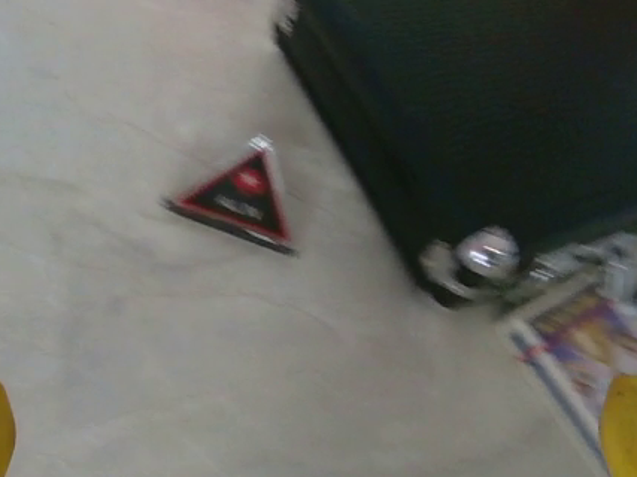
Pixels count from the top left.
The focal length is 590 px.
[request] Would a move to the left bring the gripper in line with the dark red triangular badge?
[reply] yes
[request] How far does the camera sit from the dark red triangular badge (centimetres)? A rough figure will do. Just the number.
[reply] 29
